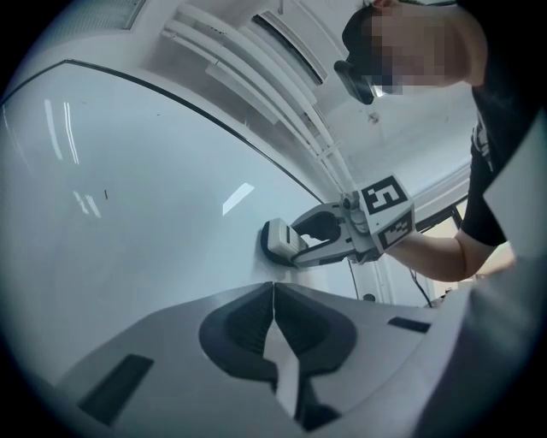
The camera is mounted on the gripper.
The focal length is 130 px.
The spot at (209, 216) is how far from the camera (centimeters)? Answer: 16.4cm
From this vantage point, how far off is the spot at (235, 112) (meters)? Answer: 1.067m
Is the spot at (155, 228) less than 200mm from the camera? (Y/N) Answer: Y
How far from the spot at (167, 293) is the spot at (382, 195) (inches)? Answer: 10.3in
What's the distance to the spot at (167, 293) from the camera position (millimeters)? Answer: 91mm
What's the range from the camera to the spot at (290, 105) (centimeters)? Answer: 107.1cm
